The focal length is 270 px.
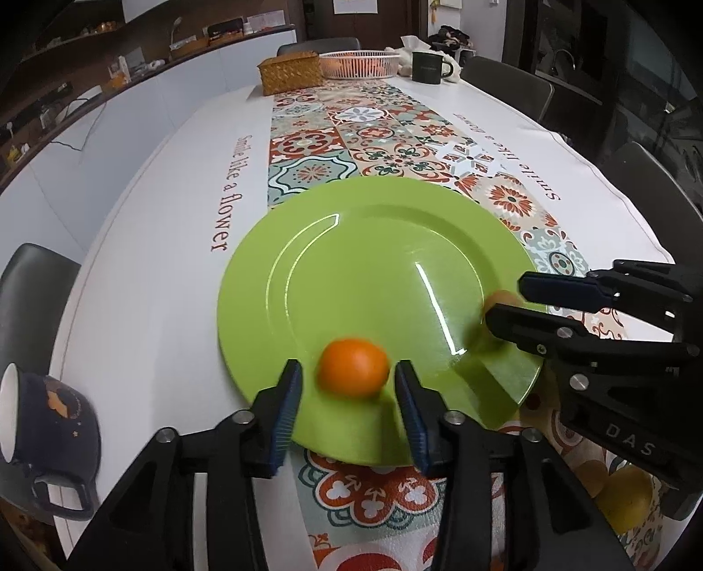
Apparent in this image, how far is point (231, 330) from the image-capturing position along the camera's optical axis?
0.493 feet

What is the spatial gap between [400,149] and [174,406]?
350 mm

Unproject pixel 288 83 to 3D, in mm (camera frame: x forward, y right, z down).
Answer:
(513, -154, -549)

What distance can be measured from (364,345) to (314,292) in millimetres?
66

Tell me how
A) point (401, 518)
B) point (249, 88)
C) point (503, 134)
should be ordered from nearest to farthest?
point (401, 518) → point (503, 134) → point (249, 88)

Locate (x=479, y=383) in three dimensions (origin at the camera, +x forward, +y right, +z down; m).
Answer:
(0.130, 0.071, 0.046)

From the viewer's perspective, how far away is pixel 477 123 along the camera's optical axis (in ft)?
1.201

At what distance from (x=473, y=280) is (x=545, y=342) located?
9.4 cm

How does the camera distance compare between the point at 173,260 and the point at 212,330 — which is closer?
the point at 212,330

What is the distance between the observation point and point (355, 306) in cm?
17.2

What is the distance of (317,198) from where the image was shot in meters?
0.214

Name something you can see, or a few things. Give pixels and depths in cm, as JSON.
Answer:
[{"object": "orange", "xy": [353, 366], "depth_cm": 11.6}, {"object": "plate", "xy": [374, 245], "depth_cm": 19.8}]

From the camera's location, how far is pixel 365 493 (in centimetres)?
11.5

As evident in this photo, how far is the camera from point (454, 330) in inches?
6.22

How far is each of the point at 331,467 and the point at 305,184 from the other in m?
0.252

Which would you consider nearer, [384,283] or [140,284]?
[384,283]

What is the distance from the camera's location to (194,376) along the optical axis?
0.155m

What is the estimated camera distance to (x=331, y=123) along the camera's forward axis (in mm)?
358
